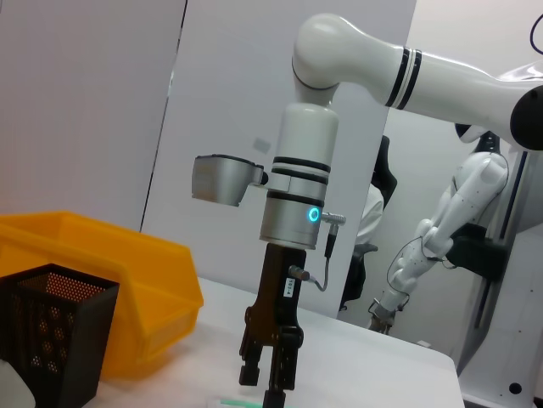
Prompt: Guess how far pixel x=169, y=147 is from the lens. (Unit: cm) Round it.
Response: 97

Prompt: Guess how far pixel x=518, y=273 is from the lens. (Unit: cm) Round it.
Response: 195

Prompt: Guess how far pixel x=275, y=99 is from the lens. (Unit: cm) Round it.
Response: 92

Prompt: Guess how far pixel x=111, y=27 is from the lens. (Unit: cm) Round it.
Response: 76

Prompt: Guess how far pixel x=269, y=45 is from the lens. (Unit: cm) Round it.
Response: 92

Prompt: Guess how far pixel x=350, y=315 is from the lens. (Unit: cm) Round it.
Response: 270

